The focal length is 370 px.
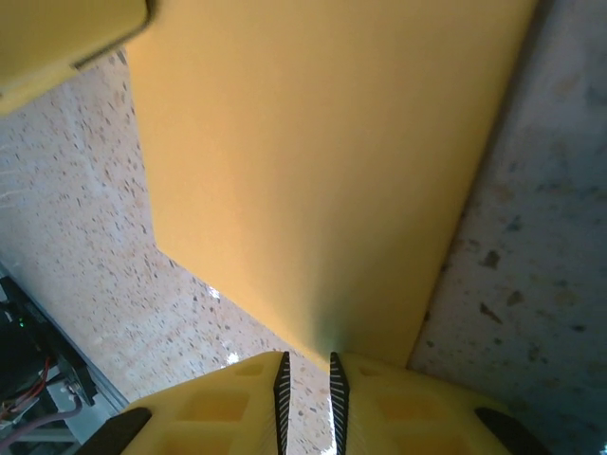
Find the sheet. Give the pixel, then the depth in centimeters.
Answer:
(321, 161), 7.1 centimeters

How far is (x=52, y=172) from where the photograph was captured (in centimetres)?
18.0

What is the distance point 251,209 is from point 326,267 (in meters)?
0.024

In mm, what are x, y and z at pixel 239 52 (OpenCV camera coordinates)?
(-13, -36, 73)

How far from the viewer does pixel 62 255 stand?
0.773 feet

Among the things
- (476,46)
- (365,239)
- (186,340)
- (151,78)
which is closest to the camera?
(476,46)

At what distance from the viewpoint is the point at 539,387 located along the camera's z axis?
0.062 metres

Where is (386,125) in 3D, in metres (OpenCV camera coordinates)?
(0.013, -0.017, 0.060)

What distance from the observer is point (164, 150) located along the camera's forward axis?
0.106m

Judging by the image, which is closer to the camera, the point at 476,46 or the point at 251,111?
the point at 476,46

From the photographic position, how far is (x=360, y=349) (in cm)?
8.6

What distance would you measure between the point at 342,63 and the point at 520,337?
54mm

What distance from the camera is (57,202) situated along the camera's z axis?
19.6 cm

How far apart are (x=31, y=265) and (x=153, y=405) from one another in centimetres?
33.6

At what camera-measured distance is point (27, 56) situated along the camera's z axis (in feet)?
0.217

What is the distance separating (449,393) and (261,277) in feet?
0.173

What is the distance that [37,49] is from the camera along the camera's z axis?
0.067 meters

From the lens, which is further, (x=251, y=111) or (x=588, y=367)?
(x=251, y=111)
